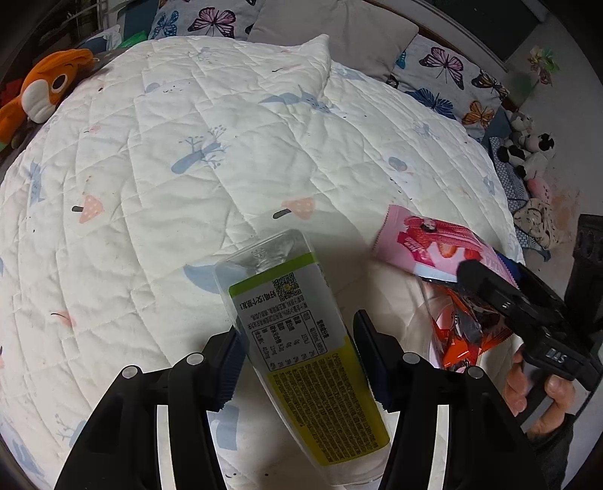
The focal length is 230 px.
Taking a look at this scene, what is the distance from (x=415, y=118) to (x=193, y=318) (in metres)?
0.37

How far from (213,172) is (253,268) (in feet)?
0.36

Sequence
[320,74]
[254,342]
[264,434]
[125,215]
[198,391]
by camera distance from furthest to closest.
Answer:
[320,74] → [125,215] → [264,434] → [254,342] → [198,391]

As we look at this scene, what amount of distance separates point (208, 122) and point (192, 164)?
5.2cm

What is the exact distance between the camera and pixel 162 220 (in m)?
0.14

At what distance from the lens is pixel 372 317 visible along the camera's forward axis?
0.15 meters

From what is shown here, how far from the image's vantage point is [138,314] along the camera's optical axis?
117 millimetres

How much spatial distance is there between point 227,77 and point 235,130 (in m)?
0.11

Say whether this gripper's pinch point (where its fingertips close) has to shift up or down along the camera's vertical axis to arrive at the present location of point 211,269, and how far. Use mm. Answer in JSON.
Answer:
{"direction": "up", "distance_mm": 27}

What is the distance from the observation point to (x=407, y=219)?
0.528ft

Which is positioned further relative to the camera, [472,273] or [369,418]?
[472,273]

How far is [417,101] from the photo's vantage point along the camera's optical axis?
303 millimetres

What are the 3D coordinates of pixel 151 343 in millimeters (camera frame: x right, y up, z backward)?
(-92, -54, -114)

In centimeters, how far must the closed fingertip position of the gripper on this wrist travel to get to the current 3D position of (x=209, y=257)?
6.8

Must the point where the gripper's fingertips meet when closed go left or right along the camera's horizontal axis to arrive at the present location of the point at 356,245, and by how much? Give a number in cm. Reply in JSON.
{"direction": "right", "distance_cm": 4.1}

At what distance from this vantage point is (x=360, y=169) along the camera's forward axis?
195 millimetres

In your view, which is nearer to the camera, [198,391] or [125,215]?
[198,391]

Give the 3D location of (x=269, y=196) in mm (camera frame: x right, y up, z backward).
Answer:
(-23, 43, -162)

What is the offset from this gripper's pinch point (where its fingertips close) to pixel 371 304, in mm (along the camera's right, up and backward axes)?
(50, 1, -26)

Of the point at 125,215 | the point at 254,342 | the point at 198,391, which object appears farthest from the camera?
the point at 125,215

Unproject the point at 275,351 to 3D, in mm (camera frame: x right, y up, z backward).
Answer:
(-10, -36, -83)

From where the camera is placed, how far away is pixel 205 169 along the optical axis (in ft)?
0.52

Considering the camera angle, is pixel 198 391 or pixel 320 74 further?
pixel 320 74

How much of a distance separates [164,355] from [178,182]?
121mm

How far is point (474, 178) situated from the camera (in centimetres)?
26.9

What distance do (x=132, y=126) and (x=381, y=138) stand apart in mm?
263

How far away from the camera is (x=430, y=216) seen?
8.00 inches
